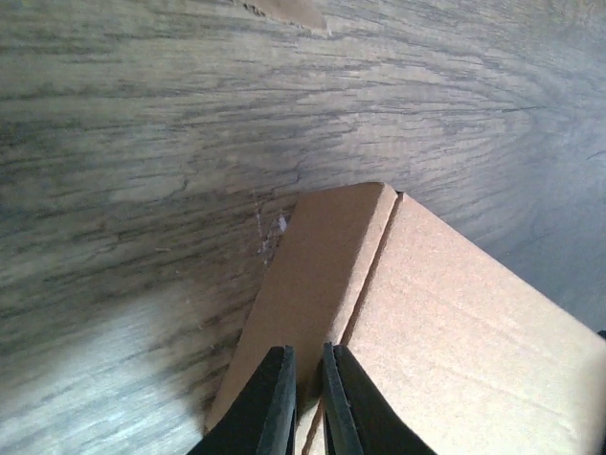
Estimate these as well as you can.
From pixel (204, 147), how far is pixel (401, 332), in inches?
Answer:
3.3 inches
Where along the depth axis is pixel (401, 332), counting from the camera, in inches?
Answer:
4.0 inches
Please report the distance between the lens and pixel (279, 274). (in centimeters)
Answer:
13.1 centimeters
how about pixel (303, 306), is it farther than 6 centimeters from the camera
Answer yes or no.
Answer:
yes
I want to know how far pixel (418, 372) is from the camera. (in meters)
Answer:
0.107 meters
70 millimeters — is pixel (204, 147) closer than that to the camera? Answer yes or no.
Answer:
no
